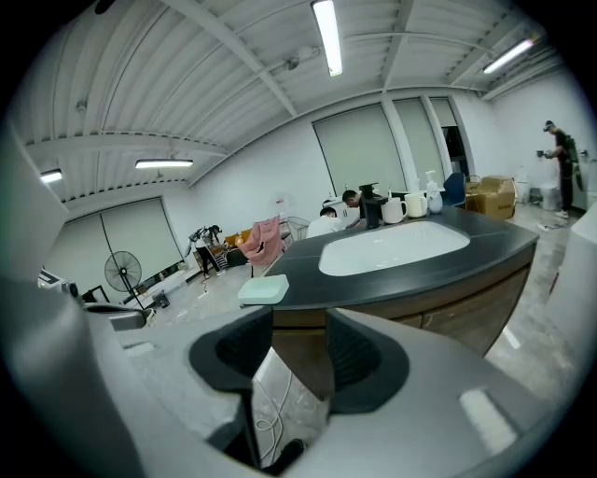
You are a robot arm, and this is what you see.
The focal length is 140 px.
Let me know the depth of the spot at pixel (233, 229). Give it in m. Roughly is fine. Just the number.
3.7
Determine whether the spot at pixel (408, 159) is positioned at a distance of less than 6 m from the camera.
yep
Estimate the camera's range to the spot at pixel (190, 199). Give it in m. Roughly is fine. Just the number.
3.7
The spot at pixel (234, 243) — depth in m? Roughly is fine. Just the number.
3.6
